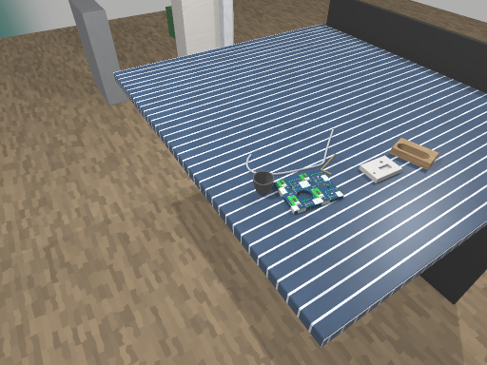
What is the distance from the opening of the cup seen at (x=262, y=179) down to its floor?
3.0 centimeters.
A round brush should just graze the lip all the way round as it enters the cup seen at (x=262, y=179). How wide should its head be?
4.2 centimeters.
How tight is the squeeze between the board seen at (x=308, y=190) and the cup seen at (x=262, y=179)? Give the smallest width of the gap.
0.9 centimeters.
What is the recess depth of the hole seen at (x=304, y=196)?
0.9 centimeters.
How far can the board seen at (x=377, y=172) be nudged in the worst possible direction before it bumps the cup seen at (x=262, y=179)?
22.1 centimeters.
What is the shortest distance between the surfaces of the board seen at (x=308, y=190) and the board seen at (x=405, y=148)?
20.2 centimeters.
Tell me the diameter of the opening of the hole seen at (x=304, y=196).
3.6 centimeters.
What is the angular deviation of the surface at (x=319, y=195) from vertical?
90°.
